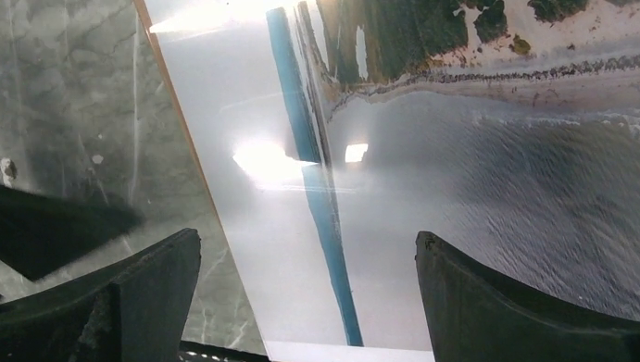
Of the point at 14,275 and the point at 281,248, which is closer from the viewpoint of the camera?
the point at 281,248

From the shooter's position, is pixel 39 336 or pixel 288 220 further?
pixel 288 220

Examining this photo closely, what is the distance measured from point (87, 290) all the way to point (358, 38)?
0.124m

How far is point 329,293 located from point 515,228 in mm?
99

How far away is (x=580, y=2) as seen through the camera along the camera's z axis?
13.0 cm

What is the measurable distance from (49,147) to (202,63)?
0.412 feet

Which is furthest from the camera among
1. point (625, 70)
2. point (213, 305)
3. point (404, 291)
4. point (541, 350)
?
point (213, 305)

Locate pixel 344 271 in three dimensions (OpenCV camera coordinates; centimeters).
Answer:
(1.2, 4.6, 20.5)

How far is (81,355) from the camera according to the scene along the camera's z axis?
0.247ft

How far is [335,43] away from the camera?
16.0 centimetres

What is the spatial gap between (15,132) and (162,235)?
4.31 inches

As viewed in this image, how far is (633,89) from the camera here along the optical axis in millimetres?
135

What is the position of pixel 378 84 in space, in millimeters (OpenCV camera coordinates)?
(23, -38, 161)

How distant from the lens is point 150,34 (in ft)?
0.604

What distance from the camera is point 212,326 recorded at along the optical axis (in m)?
0.258

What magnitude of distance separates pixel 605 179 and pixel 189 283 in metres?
0.156

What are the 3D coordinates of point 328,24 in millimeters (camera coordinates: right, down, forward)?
(3, -61, 157)

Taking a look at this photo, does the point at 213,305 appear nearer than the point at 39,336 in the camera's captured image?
No

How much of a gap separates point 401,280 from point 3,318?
6.39 inches

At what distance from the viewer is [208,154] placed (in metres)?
0.201

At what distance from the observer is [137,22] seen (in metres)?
0.184

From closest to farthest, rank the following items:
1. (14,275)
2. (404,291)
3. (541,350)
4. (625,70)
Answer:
1. (541,350)
2. (625,70)
3. (404,291)
4. (14,275)

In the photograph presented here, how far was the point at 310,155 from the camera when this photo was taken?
0.602 ft
